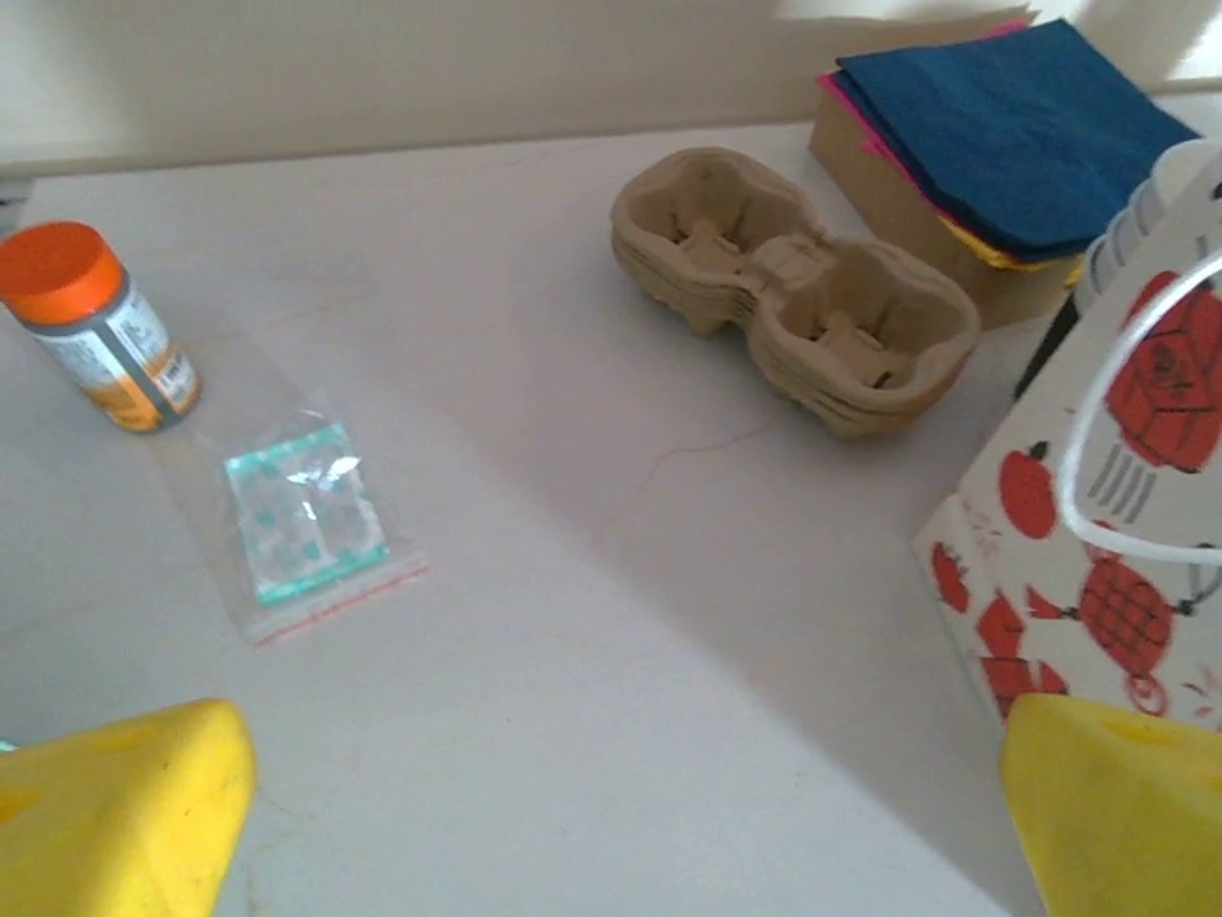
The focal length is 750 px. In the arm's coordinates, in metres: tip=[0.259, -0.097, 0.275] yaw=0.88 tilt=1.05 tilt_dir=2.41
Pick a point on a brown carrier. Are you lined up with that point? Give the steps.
Brown carrier: at (793, 287)
Where the gripper would land if lowered straight down: (590, 894)
Gap right in the picture ≈ 0.106 m
Gap up in the picture ≈ 0.281 m
Picture right, in the arm's axes = (cos(yaw), sin(yaw)) = (cos(0.88), sin(0.88)) = (0.637, 0.771)
Picture up, in the arm's axes = (-sin(yaw), cos(yaw)) = (-0.771, 0.637)
Move = gap right × picture right + gap up × picture up = 0.106 × (0.637, 0.771) + 0.281 × (-0.771, 0.637) = (-0.149, 0.261) m
New position = tip + move = (0.259, -0.097) + (-0.149, 0.261) = (0.110, 0.164) m
Distance to move = √((-0.149)² + 0.261²) = 0.301 m
Lined up (within 0.02 m)? 0.301 ≥ 0.02, so no
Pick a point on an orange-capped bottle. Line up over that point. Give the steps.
Orange-capped bottle: at (96, 325)
Where the gripper would land if lowered straight down: (590, 894)
Gap right in the picture ≈ -0.240 m
Gap up in the picture ≈ 0.229 m
Picture right, in the arm's axes = (cos(yaw), sin(yaw)) = (cos(0.88), sin(0.88)) = (0.637, 0.771)
Picture up, in the arm's axes = (-sin(yaw), cos(yaw)) = (-0.771, 0.637)
Move = gap right × picture right + gap up × picture up = -0.240 × (0.637, 0.771) + 0.229 × (-0.771, 0.637) = (-0.329, -0.039) m
New position = tip + move = (0.259, -0.097) + (-0.329, -0.039) = (-0.070, -0.136) m
Distance to move = √((-0.329)² + (-0.039)²) = 0.331 m
Lined up to begin with (within 0.02 m)? 0.331 ≥ 0.02, so no
